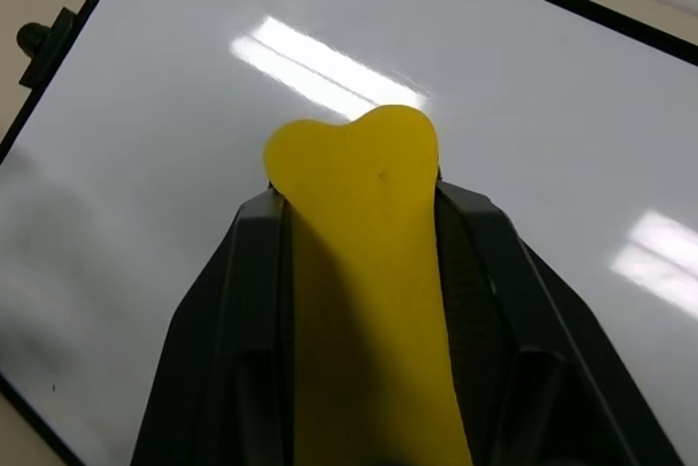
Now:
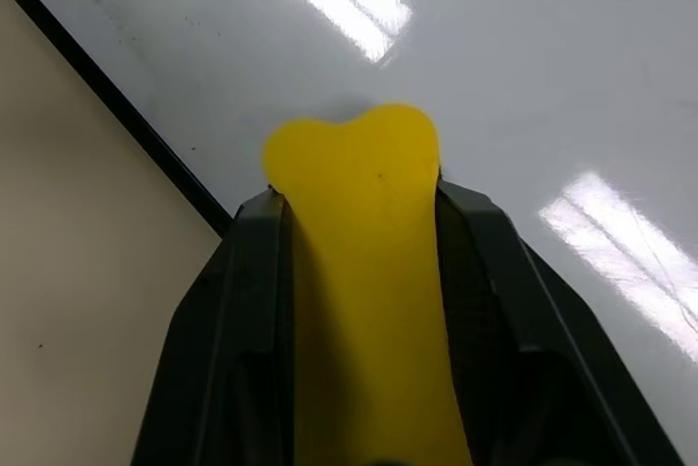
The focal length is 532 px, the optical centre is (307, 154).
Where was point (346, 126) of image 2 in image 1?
moved
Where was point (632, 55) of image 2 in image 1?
hidden
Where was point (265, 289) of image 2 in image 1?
on the gripper
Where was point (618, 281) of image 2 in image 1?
out of view
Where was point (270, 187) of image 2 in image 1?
on the gripper
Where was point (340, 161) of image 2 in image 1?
moved
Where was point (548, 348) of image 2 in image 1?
on the gripper
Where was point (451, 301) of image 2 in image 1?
on the gripper
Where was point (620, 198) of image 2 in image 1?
out of view
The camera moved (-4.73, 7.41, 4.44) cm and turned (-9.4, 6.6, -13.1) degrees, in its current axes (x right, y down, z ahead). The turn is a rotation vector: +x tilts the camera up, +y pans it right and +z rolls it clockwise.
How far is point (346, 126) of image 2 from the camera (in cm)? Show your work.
Match in image 1: it moved, so can't triangulate
Depth by eye ≈ 9.4 cm
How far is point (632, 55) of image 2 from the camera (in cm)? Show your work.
Match in image 1: hidden, so can't triangulate
Depth by eye ≈ 10.8 cm
